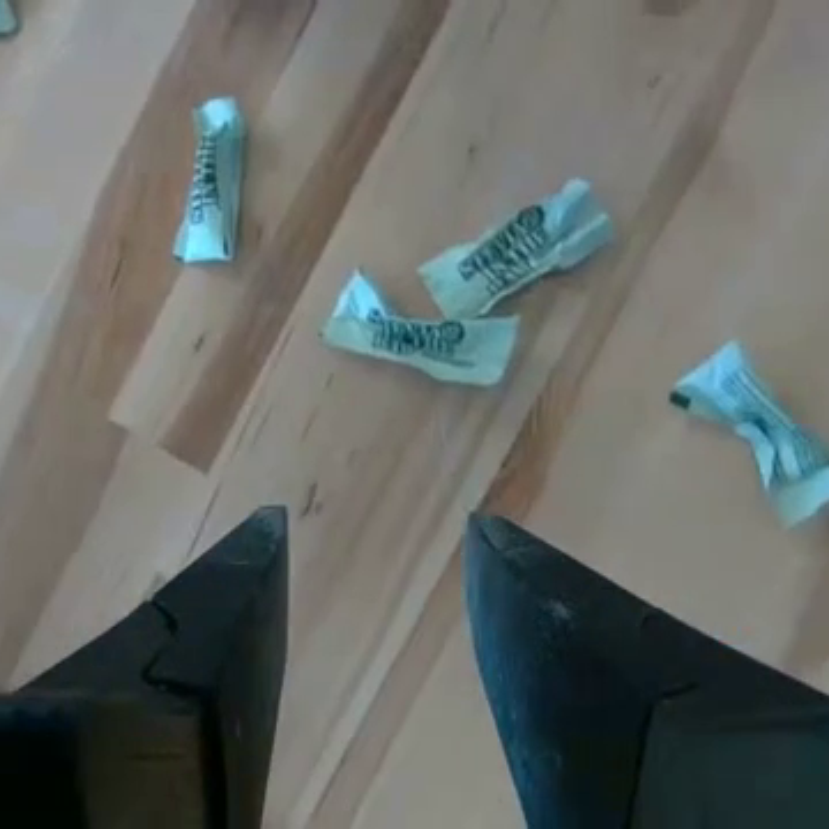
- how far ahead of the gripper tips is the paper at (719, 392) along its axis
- The remaining forward travel before the fingers are even with the paper at (719, 392) is 12.4cm.
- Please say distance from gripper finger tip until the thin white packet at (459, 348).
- The distance separating the thin white packet at (459, 348) from the fingertips is 14.7cm.
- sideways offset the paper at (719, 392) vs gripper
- The left/right gap between the gripper fingers and the paper at (719, 392) measures 11.4cm right.
